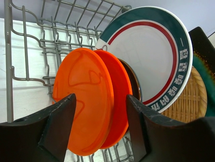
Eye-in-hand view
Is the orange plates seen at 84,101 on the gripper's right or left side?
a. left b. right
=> a
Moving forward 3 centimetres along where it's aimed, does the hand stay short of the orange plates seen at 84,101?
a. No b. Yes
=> a
